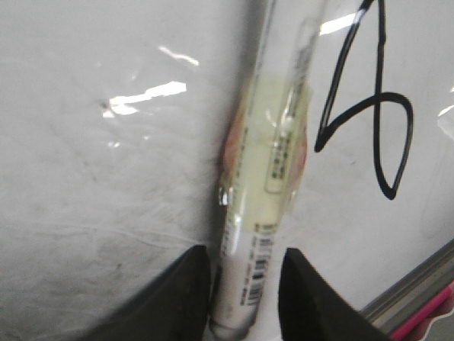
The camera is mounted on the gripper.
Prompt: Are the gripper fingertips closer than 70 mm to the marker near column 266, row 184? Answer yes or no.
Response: yes

